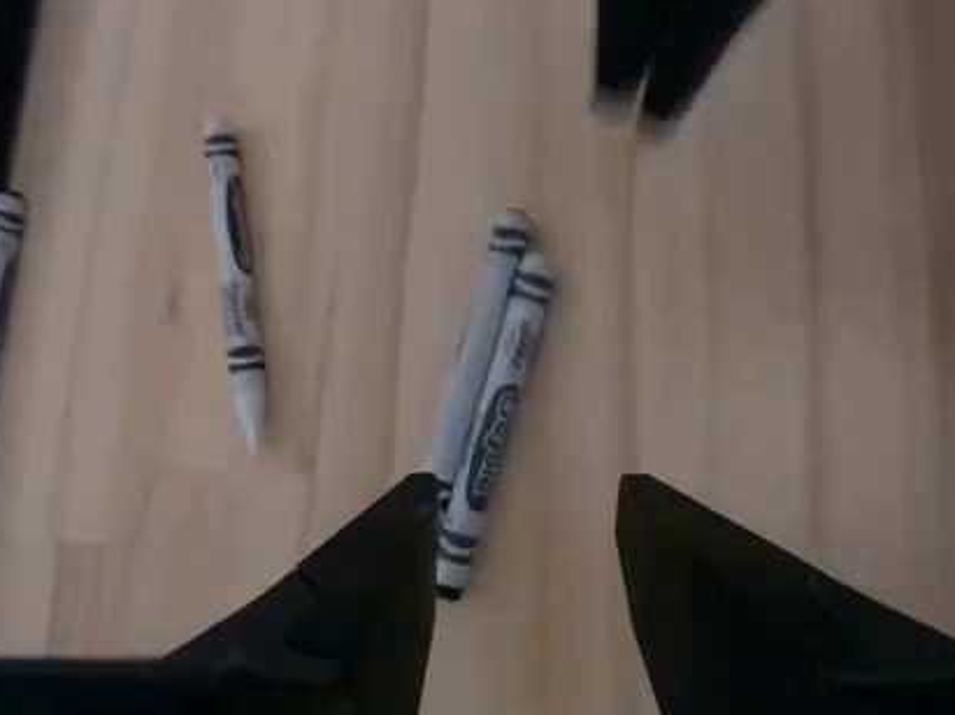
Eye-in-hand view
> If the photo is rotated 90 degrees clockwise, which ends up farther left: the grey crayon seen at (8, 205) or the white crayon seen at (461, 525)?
the white crayon
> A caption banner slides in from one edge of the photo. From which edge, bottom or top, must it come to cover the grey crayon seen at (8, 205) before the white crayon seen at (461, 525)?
top
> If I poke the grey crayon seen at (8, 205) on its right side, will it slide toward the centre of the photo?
no
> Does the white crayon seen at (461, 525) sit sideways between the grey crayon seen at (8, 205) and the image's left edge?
no
